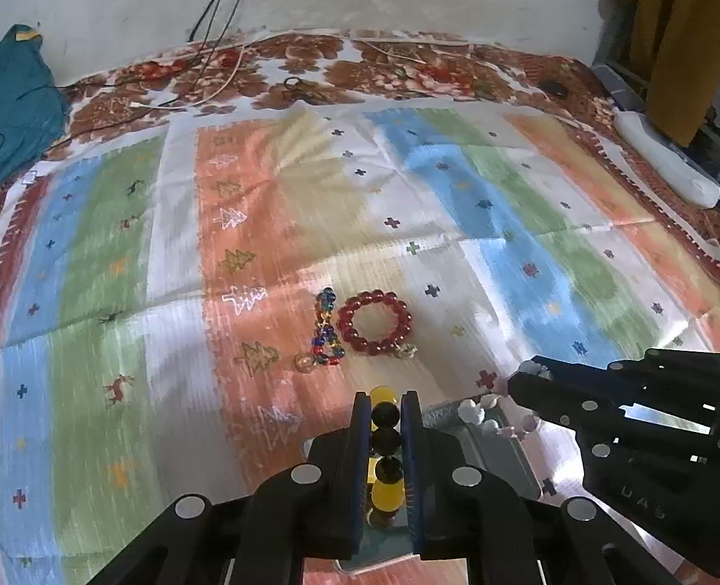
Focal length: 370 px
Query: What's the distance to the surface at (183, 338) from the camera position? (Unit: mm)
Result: 319mm.
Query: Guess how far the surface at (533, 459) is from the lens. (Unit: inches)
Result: 10.4in.
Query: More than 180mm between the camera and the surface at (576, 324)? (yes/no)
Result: Yes.
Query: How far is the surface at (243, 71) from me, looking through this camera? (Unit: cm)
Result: 71.5cm.
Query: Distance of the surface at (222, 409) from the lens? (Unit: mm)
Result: 280mm.
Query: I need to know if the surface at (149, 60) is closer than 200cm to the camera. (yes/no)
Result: Yes.
